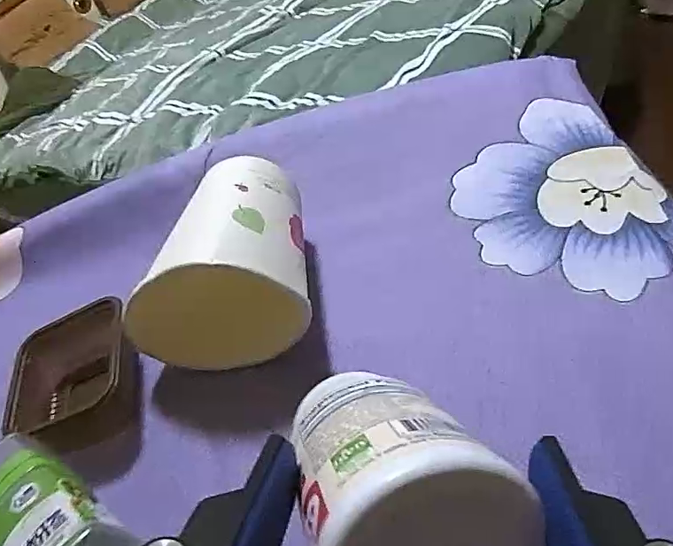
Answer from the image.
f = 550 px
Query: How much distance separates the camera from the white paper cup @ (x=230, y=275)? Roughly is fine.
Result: 198 millimeters
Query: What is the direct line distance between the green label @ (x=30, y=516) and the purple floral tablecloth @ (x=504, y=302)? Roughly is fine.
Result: 194 millimeters
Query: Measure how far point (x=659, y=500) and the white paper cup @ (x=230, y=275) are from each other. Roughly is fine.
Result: 165 millimeters
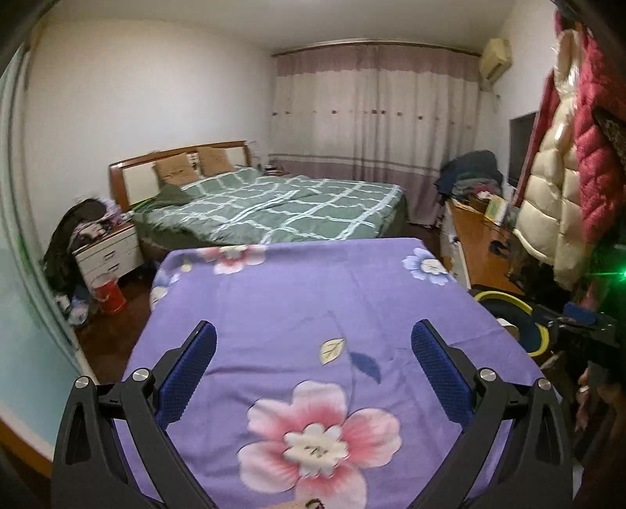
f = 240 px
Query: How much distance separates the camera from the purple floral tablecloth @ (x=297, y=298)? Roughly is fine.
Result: 429 millimeters
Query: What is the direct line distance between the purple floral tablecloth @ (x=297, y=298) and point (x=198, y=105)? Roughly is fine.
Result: 2883 millimeters
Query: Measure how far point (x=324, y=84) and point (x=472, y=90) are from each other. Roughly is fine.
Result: 2095 millimeters
